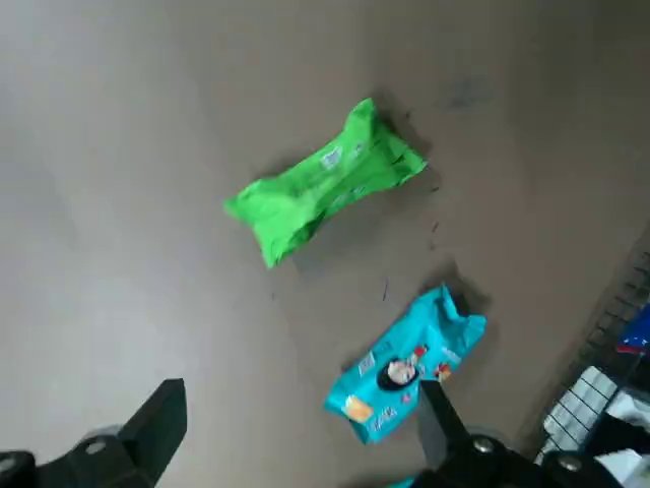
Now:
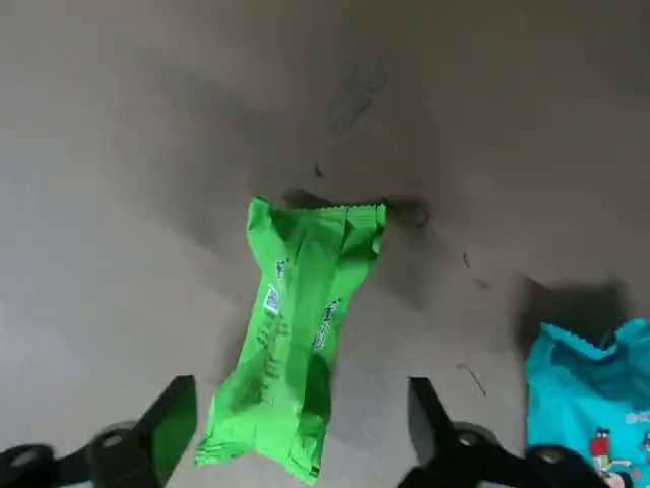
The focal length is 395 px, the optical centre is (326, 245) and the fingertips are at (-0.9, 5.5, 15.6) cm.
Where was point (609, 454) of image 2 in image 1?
[419, 358]
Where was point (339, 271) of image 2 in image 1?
[380, 175]
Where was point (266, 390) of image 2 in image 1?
[301, 196]
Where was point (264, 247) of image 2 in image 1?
[355, 128]
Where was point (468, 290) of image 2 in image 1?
[422, 243]
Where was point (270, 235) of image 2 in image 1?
[364, 126]
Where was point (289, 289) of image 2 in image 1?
[355, 161]
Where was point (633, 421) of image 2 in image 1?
[442, 352]
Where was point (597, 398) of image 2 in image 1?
[437, 332]
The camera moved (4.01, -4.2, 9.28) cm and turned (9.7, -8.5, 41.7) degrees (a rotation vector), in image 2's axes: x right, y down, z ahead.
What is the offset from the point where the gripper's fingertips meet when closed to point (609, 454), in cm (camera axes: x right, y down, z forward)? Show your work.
Match in image 1: (419, 358)
Lens distortion: small
Corrected for the turn = (419, 358) rotated by (-9.7, 8.5, -41.7) degrees = (568, 313)
Shift in y = 313 - 454 = -141 px
Pixels from centre = 313 - 245 = 68 px
Depth = (focal length · move down - pixels from centre · move ahead) / shift = (395 · (-4.2) - 68 · 9.28) / (-141) = (-1659 - 631.04) / (-141) = -2290.04 / (-141) = 16.2 cm
Right of the camera ≈ 11.7 cm
Down from the camera ≈ 8.7 cm
Offset = (right, down, depth) - fingertips = (11.7, 8.7, 16.2) - (-0.9, 5.5, 15.6) = (12.6, 3.2, 0.6) cm
Between the fingers? no
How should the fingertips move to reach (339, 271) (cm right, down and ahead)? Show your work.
Match in image 1: (380, 175)
Lens distortion: small
Corrected for the turn = (380, 175) rotated by (-9.7, 8.5, -41.7) degrees = (397, 198)
Shift in y = 198 - 271 = -73 px
Pixels from centre = 198 - 245 = -47 px
Depth = (focal length · move down - pixels from centre · move ahead) / shift = (395 · (-4.2) - (-47) · 9.28) / (-73) = (-1659 - (-436.16)) / (-73) = -1222.84 / (-73) = 16.8 cm
Right of the camera = (x - centre x) · depth / focal length = (339 - 326) · 16.8 / 395 = 0.6 cm
Down from the camera = (y - centre y) · depth / focal length = (271 - 245) · 16.8 / 395 = 1.1 cm
Offset = (right, down, depth) - fingertips = (0.6, 1.1, 16.8) - (-0.9, 5.5, 15.6) = (1.5, -4.4, 1.2) cm
Between the fingers? no
